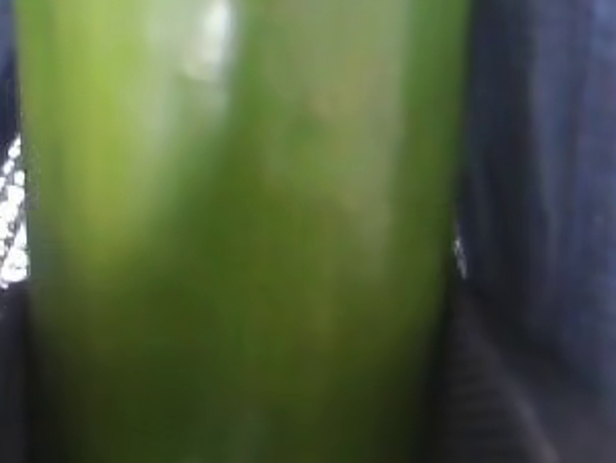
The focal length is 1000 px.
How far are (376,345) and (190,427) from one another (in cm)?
1.9

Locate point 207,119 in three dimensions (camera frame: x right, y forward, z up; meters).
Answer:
(-0.009, 0.085, 0.010)

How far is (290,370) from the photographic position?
95mm

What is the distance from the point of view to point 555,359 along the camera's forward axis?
109 mm

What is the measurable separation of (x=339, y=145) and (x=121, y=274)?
0.023 metres

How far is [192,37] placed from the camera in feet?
0.269

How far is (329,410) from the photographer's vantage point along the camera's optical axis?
0.323ft

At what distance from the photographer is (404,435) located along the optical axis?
4.22 inches

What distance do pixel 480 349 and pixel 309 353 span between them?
0.018 meters

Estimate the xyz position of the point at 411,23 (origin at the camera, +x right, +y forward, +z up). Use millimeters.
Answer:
(9, 86, 18)

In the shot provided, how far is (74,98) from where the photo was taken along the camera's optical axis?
87mm

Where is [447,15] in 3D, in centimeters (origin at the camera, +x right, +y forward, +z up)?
(1.3, 8.9, 1.9)

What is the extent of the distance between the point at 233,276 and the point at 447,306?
2.9cm

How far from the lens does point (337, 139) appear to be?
87mm

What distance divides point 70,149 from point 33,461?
38 mm

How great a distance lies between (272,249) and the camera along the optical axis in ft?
0.295

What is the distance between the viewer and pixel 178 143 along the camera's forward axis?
8.6 cm
